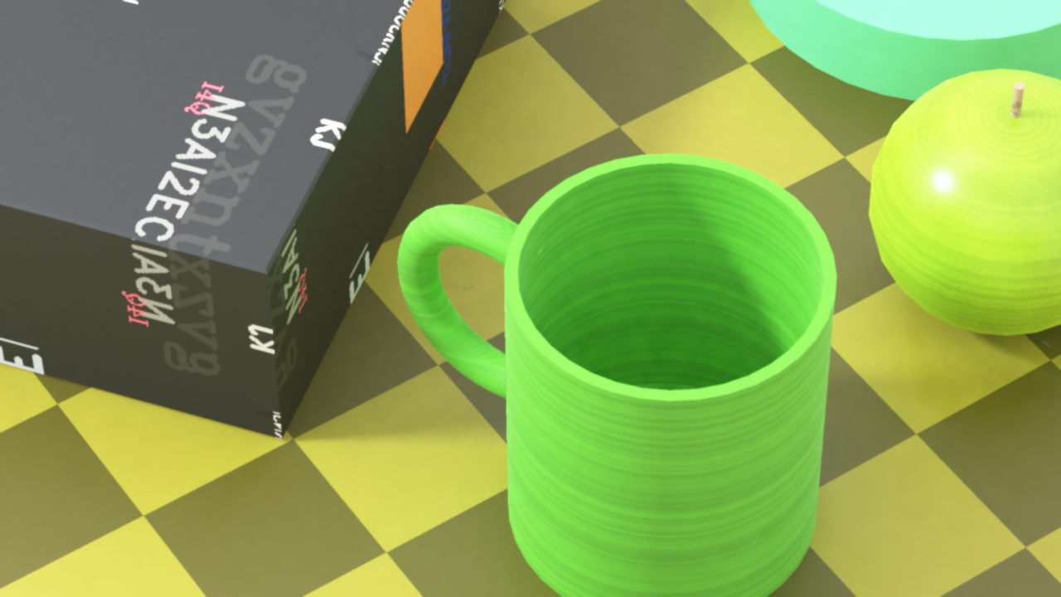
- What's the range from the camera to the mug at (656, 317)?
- roughly 0.904 meters
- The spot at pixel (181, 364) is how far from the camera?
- roughly 0.907 meters
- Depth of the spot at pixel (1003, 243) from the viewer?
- roughly 0.895 meters
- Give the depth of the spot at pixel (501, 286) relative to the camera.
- roughly 0.950 meters
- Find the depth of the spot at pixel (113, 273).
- roughly 0.890 meters
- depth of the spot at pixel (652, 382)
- roughly 0.923 meters
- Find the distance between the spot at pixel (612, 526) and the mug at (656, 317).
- roughly 0.071 meters
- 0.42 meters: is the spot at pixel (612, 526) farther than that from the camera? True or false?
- true
